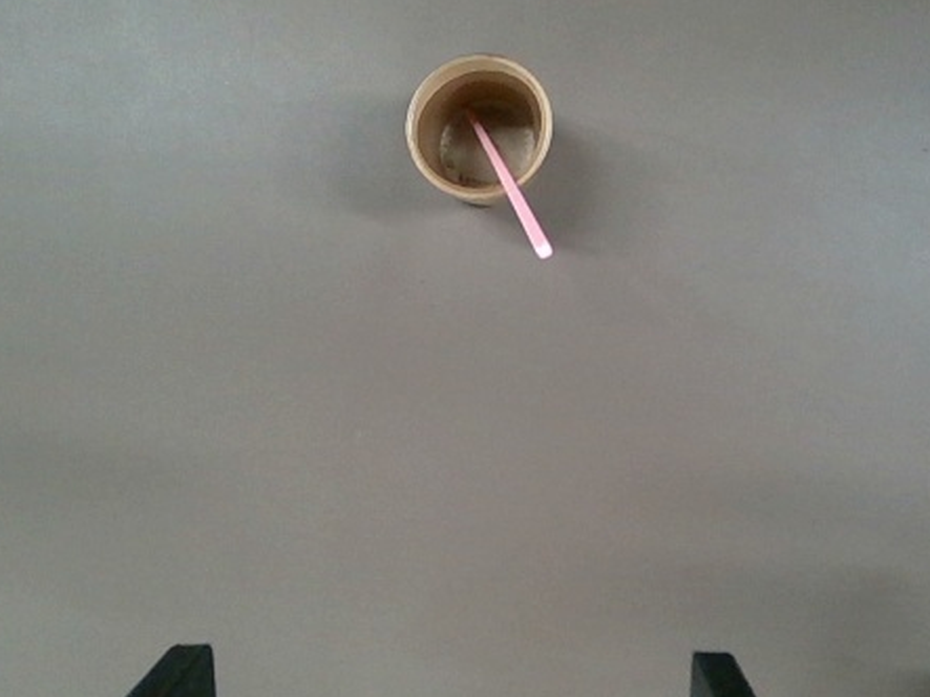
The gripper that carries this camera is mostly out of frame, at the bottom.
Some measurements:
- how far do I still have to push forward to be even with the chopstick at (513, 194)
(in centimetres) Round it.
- Roughly 32 cm
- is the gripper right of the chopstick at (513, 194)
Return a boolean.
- False
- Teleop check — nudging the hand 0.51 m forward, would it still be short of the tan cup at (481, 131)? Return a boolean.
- False
